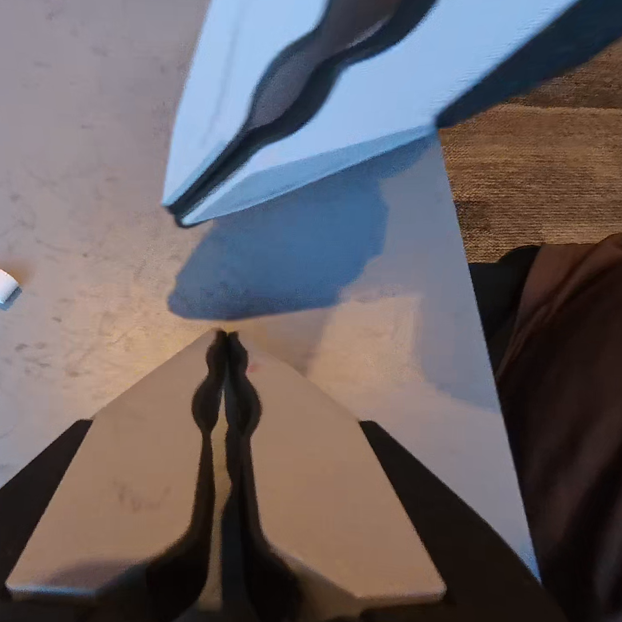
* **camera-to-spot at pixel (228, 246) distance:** 0.166 m
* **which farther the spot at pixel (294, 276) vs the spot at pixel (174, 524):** The spot at pixel (294, 276)
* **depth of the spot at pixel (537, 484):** 0.237 m
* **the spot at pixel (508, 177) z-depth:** 1.215 m
